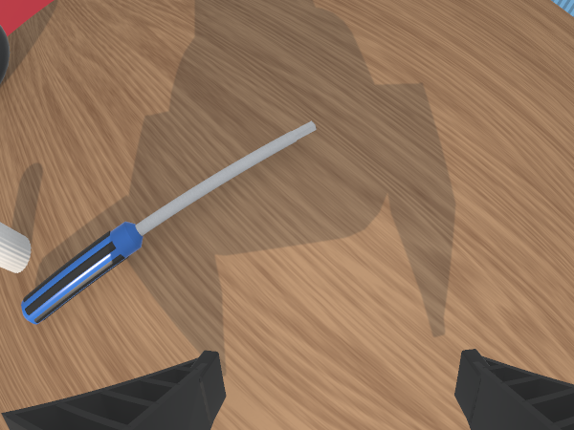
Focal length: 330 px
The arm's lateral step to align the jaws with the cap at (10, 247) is 140 mm to the left.
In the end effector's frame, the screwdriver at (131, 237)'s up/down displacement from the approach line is 41 mm up.
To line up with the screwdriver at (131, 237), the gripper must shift left.
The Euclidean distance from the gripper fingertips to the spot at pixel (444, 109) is 132 mm.
